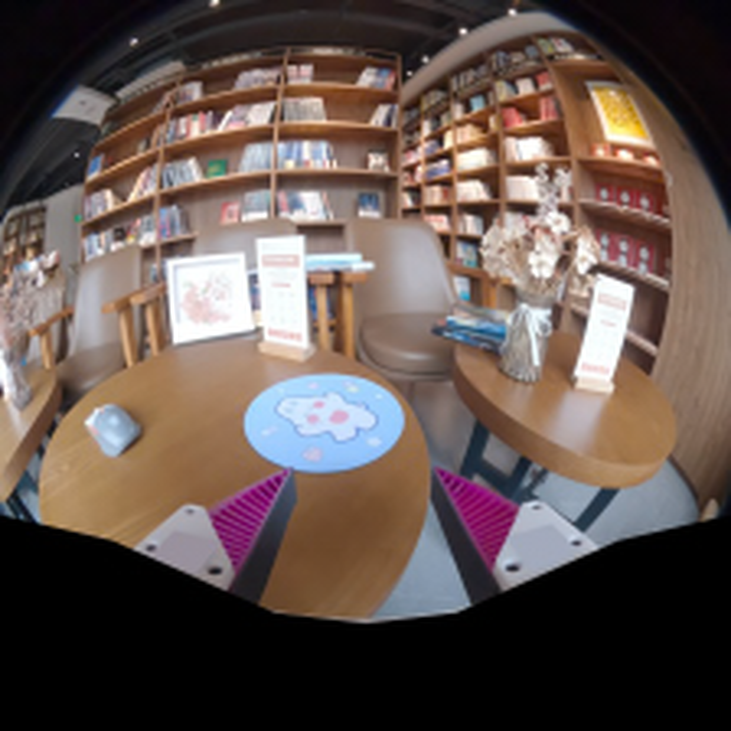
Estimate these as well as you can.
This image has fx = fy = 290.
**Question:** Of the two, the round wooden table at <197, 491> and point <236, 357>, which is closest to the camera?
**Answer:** The round wooden table at <197, 491> is closer to the camera.

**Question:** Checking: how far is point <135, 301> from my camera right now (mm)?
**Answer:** Approximately 633 mm.

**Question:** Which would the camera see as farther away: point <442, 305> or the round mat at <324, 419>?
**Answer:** Point <442, 305> lies farther out.

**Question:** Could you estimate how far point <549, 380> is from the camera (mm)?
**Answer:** 456 mm or so.

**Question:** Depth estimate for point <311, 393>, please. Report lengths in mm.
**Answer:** I'd say 397 mm.

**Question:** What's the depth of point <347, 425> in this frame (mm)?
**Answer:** Roughly 336 mm.

